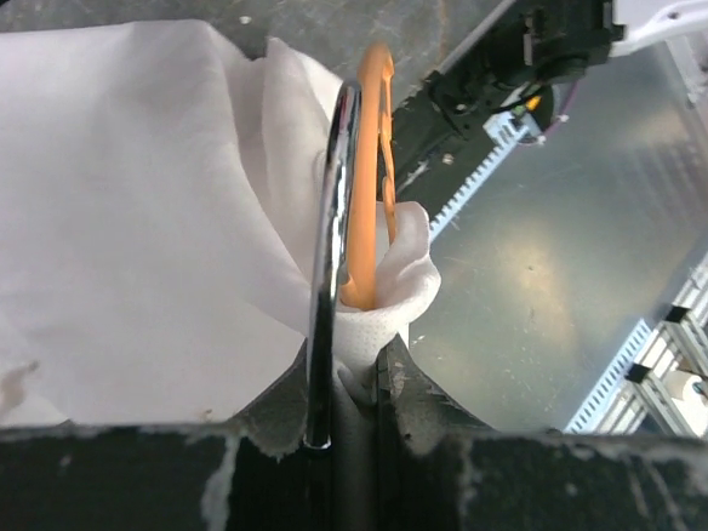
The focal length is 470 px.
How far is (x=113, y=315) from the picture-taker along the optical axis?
1.228 ft

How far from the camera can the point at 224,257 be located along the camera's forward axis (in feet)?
1.23

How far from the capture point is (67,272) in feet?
1.20

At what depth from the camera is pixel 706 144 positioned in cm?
69.9

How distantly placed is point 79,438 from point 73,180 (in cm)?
38.7

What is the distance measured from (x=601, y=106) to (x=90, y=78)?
57.8 cm

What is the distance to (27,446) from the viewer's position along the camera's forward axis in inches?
1.30

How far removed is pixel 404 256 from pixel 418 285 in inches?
0.54

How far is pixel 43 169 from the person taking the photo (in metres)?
0.35

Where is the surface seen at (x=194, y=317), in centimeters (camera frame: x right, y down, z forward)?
(-12.9, 4.2, 38.7)

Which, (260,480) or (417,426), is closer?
(260,480)

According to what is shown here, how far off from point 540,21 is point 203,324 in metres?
0.40

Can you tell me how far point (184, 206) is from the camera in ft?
1.21

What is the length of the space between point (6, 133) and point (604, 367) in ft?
2.35

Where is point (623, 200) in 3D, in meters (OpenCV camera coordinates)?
(0.369, -0.089, 0.634)

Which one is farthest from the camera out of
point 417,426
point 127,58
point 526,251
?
point 526,251

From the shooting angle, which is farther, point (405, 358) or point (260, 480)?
point (405, 358)

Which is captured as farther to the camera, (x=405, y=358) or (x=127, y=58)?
(x=127, y=58)

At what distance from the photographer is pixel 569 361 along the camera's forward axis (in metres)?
0.62

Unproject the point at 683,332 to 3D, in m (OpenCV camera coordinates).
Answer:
(0.490, 0.100, 0.687)

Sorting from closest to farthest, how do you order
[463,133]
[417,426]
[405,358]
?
1. [417,426]
2. [405,358]
3. [463,133]

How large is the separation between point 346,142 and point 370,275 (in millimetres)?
46

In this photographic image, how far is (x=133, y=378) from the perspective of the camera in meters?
0.38
